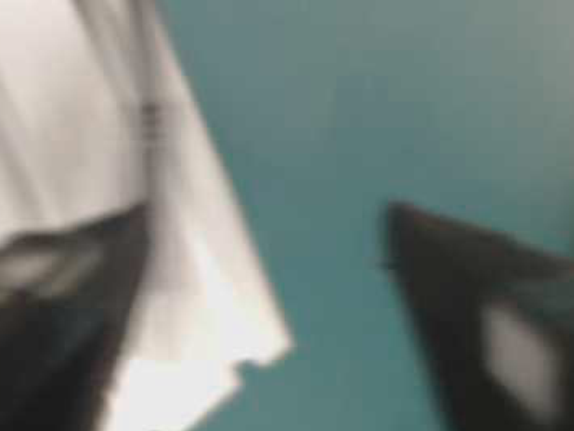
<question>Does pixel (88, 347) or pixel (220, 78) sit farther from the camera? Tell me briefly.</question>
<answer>Probably pixel (220, 78).</answer>
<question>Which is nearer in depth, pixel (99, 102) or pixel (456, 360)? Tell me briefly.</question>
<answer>Pixel (456, 360) is closer to the camera.</answer>
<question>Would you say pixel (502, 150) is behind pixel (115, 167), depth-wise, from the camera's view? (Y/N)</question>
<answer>Y</answer>
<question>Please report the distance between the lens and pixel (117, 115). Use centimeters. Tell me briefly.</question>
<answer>About 22.6 cm from the camera.</answer>
